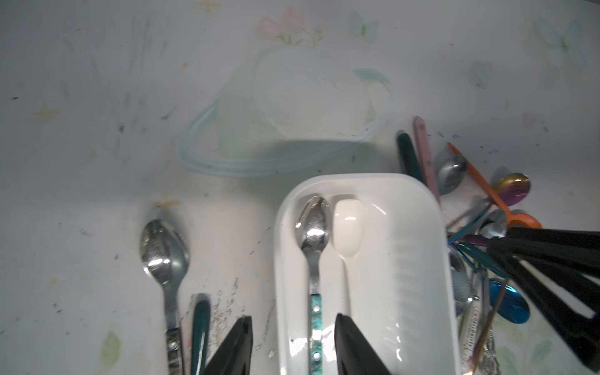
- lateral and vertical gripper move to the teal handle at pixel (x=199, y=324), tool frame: left: 9 cm and down: 11 cm
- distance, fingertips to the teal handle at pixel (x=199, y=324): 16 cm
